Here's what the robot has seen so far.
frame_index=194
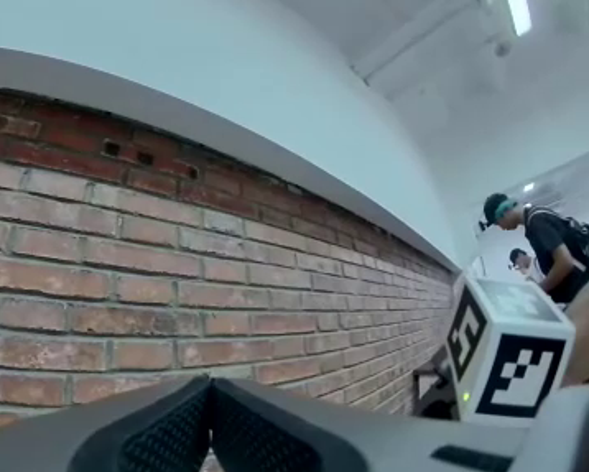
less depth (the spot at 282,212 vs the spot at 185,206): the spot at 185,206
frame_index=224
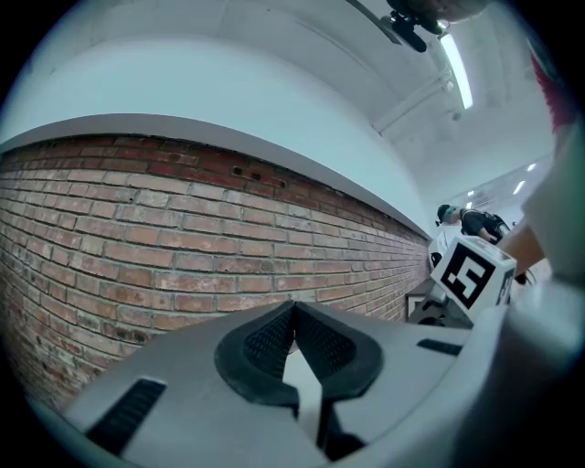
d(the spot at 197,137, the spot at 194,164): 98 millimetres
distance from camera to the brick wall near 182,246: 345 millimetres
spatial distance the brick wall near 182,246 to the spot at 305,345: 430 millimetres
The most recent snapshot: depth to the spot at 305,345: 83 millimetres
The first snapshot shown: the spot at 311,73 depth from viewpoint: 1097 millimetres
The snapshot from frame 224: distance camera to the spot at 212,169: 447 millimetres
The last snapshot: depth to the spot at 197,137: 376 millimetres
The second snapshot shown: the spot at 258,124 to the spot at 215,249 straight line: 472 millimetres
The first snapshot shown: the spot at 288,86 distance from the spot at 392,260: 982 millimetres
